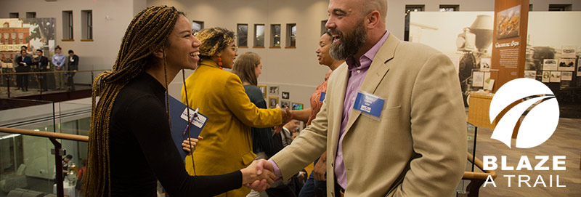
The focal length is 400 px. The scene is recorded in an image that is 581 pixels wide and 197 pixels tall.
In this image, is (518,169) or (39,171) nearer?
(39,171)

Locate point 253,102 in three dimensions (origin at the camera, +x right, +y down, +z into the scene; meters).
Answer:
(-0.29, 0.03, 3.10)

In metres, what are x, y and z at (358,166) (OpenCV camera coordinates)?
(0.26, 0.26, 1.52)

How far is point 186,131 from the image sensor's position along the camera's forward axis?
2.07 metres

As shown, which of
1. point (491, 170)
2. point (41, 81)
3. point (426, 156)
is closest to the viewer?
point (426, 156)

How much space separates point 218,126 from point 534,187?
185 inches

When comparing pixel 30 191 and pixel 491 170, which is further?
pixel 30 191

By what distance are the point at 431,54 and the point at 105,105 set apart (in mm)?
1174

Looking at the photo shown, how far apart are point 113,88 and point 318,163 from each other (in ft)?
4.88

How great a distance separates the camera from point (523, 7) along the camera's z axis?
8.07 m

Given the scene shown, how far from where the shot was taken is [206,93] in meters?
2.54

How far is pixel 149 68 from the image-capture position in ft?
4.91

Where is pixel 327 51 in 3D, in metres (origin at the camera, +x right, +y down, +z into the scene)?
(0.28, -0.36, 3.09)

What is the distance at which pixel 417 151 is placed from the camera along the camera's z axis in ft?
4.49

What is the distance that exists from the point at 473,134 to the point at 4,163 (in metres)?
4.20

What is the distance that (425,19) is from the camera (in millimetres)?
11500

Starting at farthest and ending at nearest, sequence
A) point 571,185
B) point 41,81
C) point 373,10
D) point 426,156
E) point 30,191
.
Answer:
point 41,81 > point 571,185 > point 30,191 > point 373,10 > point 426,156

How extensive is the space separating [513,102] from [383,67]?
8089 millimetres

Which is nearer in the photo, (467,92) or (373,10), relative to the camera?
(373,10)

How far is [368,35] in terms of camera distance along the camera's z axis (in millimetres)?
1615

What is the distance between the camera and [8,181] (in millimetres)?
3797

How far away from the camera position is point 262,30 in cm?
1866

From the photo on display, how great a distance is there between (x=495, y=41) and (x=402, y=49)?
908 cm
